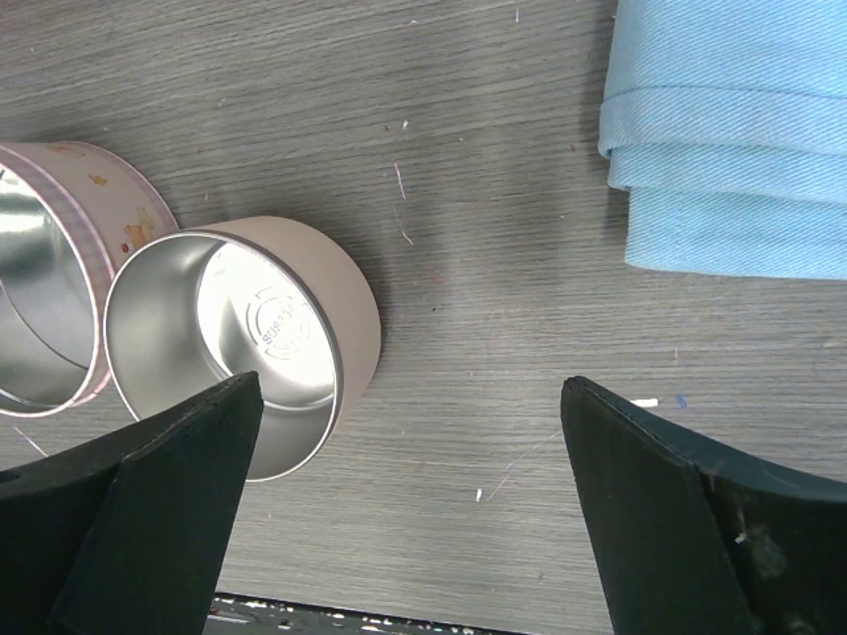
Is the lunch-box tins @ (331, 291) positioned less than 30 mm from the arm's fingertips? no
